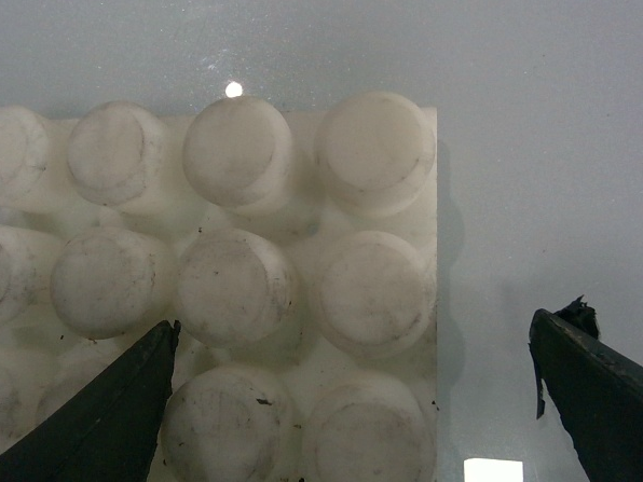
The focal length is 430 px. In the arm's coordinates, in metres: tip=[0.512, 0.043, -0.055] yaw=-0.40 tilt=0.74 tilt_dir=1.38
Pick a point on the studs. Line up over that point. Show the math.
Studs: at (235, 284)
Where the gripper would land: (331, 324)
Error right in the picture ≈ -0.019 m
Error up in the picture ≈ 0.008 m
Picture right, in the arm's axes = (cos(yaw), sin(yaw)) = (cos(-0.40), sin(-0.40)) = (0.921, -0.389)
Picture up, in the arm's axes = (-sin(yaw), cos(yaw)) = (0.389, 0.921)
Move = error right × picture right + error up × picture up = -0.019 × (0.921, -0.389) + 0.008 × (0.389, 0.921) = (-0.014, 0.015) m
New position = tip + move = (0.512, 0.043) + (-0.014, 0.015) = (0.498, 0.058) m
Distance to move = √((-0.014)² + 0.015²) = 0.021 m
Lined up before the move (within 0.02 m)? 0.021 ≥ 0.02, so no
